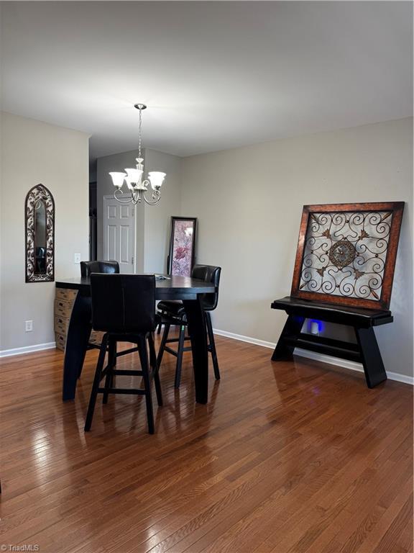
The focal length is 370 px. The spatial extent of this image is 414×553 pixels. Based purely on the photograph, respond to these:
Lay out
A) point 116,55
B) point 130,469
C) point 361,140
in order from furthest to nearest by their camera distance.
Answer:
point 361,140, point 116,55, point 130,469

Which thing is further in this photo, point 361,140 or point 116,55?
point 361,140

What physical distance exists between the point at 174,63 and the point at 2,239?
2620 mm

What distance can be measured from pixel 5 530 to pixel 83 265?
2.56m

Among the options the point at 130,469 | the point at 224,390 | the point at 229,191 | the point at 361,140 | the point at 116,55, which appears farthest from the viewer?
the point at 229,191

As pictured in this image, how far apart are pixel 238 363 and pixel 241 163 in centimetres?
269

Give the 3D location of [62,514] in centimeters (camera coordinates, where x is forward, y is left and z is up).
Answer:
(177, 69, -112)

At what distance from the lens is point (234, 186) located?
5242 mm

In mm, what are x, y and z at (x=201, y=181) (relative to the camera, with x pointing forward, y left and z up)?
(5672, 82, 1443)

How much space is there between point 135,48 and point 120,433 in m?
2.59

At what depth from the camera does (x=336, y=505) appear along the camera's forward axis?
6.28ft

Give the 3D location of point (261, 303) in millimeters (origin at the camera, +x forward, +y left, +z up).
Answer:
(4973, -721, -358)

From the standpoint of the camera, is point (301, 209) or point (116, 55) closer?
point (116, 55)

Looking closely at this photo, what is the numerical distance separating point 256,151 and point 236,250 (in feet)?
4.42

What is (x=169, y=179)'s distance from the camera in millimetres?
5770

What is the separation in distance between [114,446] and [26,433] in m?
0.63

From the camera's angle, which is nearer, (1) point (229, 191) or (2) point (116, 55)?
(2) point (116, 55)

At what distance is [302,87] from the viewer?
3.07m

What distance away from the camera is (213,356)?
12.0 feet

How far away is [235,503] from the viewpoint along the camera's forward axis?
1.90 metres

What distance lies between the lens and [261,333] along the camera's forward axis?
4.96m

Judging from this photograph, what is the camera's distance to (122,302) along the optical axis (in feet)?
8.30

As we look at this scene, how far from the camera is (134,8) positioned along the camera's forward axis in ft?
6.81
